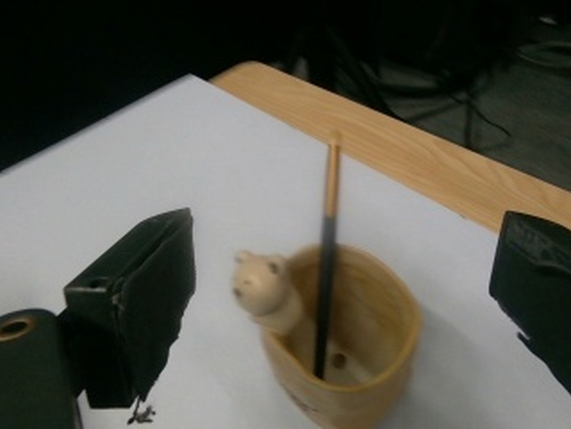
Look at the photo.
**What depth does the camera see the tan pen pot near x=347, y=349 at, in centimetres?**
23.3

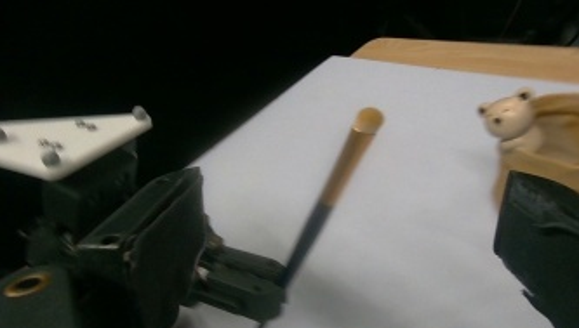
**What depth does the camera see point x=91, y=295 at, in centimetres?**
6.6

